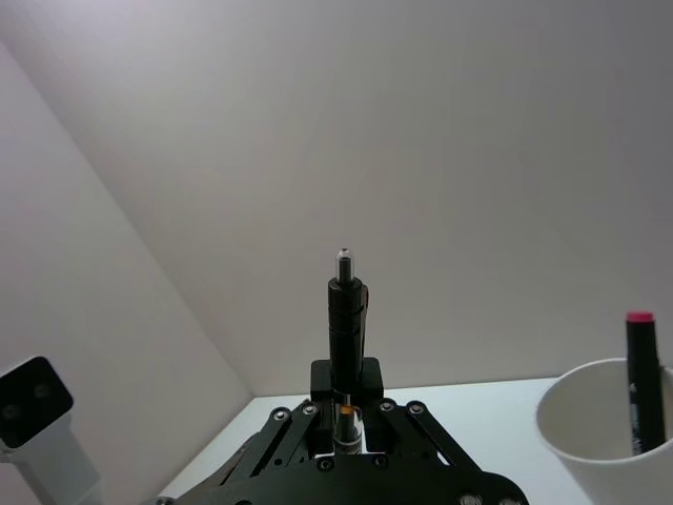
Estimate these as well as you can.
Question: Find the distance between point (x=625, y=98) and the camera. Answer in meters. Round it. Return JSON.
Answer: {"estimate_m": 0.31}

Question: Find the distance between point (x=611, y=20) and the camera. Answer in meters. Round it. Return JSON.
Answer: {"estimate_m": 0.29}

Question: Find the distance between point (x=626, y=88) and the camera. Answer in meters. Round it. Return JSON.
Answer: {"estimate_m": 0.30}

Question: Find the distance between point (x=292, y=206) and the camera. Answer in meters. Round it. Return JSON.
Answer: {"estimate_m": 0.55}

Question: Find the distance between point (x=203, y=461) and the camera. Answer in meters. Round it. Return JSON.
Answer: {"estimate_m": 0.70}

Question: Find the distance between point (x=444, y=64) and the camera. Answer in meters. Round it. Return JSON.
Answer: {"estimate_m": 0.36}

